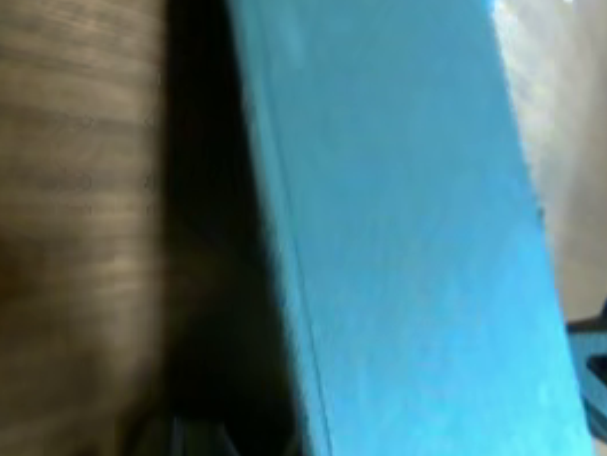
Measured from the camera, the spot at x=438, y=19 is 21cm away.
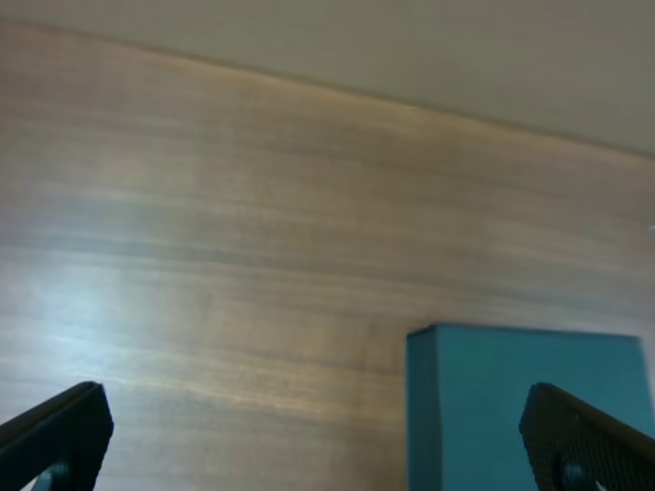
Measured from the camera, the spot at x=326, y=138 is 52cm away.
